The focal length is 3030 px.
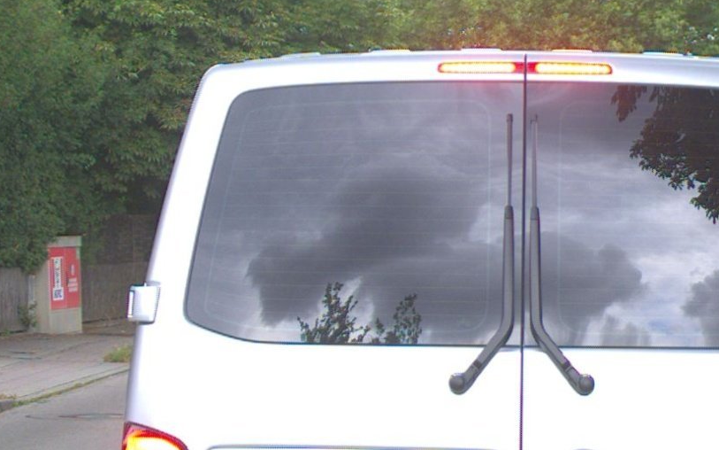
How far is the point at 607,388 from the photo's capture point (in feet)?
20.8

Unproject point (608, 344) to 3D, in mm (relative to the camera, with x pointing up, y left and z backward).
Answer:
(-249, -523, -6354)

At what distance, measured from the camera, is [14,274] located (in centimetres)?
4522

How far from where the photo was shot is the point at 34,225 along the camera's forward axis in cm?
4609

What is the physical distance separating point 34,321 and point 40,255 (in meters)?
1.02

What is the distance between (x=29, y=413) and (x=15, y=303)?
17511mm

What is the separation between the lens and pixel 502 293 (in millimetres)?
6410

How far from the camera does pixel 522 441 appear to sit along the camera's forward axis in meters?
6.37

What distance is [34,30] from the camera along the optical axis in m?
38.6

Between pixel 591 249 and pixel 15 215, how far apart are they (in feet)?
125

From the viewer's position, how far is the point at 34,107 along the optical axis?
40.8 metres

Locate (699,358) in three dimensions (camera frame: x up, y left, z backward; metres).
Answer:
(-0.28, -0.72, -6.39)

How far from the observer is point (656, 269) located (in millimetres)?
6434

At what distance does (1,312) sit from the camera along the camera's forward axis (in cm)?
4423

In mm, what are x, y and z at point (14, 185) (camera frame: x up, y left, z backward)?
(558, 4993, -44288)
